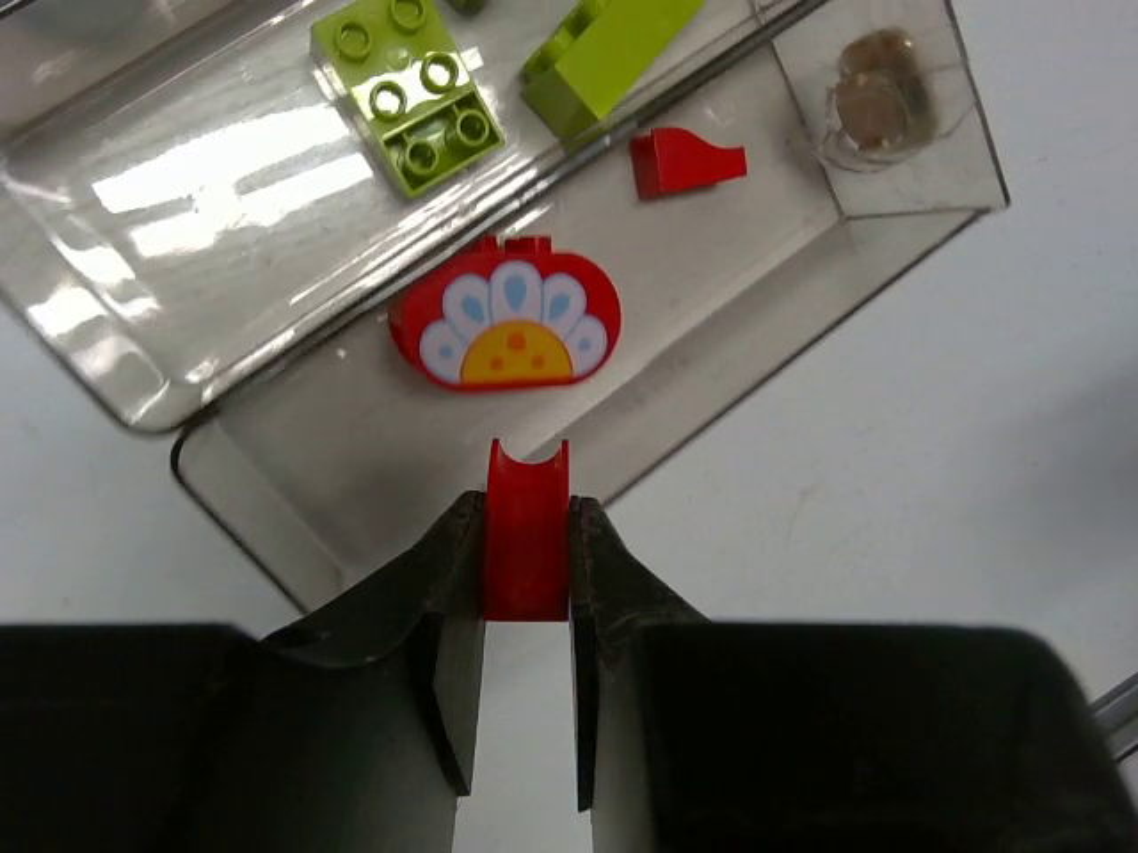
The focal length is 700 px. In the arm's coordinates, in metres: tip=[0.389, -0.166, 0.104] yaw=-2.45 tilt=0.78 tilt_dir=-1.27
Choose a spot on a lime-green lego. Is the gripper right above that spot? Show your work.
Lime-green lego: at (388, 52)
Where the gripper would land: (448, 440)
Error right in the picture ≈ -0.019 m
Error up in the picture ≈ 0.109 m
Picture right, in the arm's axes = (cos(yaw), sin(yaw)) = (cos(-2.45), sin(-2.45)) = (-0.770, -0.638)
Picture up, in the arm's axes = (-sin(yaw), cos(yaw)) = (0.638, -0.770)
Move = error right × picture right + error up × picture up = -0.019 × (-0.770, -0.638) + 0.109 × (0.638, -0.770) = (0.084, -0.072) m
Goal = tip + move = (0.389, -0.166) + (0.084, -0.072) = (0.473, -0.238) m
Length of the move = √(0.084² + (-0.072)²) = 0.111 m
Lined up (within 0.02 m)? 0.111 ≥ 0.02, so no
